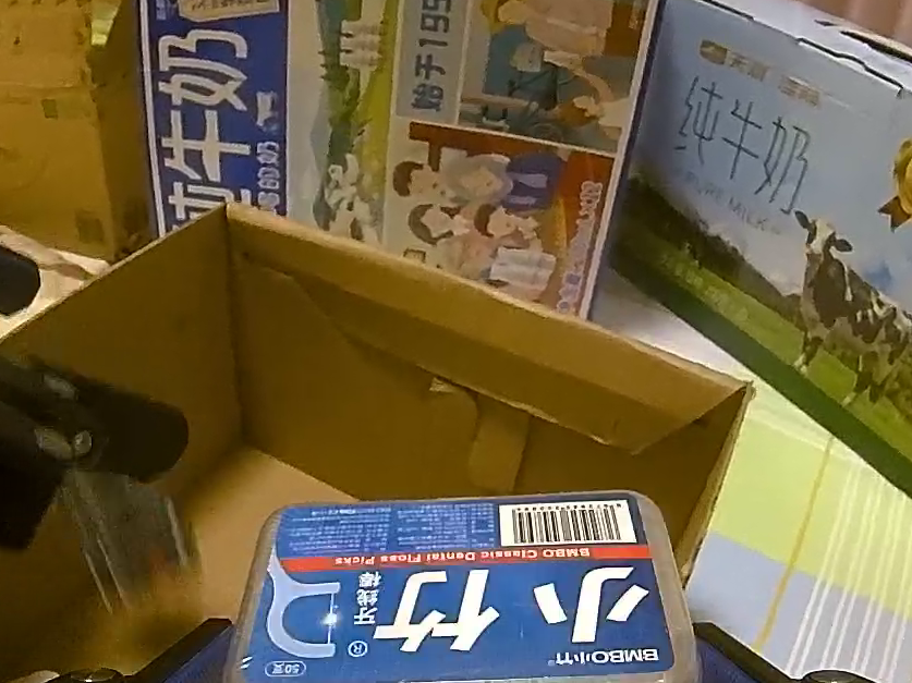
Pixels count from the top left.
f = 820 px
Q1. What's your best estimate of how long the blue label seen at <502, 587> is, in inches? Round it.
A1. It's about 3 in long.

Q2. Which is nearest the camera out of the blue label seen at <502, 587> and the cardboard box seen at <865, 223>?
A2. The blue label, it seems.

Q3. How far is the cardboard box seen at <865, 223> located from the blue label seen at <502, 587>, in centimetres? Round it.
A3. About 34 cm, straight-line.

